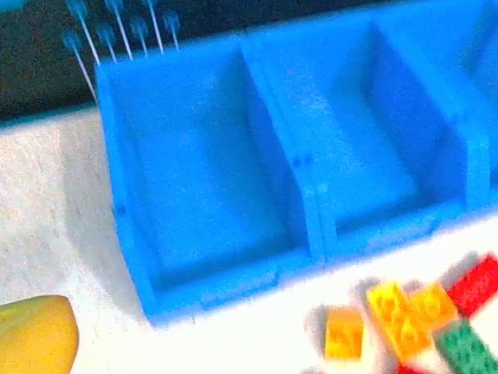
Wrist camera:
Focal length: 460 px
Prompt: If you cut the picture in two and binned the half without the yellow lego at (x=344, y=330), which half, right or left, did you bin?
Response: Left

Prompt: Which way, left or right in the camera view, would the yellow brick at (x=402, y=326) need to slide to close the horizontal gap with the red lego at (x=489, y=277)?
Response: Right

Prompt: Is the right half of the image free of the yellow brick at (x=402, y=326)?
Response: No

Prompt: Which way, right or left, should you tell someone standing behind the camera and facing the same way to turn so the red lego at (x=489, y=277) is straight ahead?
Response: Right

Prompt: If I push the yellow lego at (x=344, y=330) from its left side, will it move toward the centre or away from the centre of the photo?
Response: Away from the centre

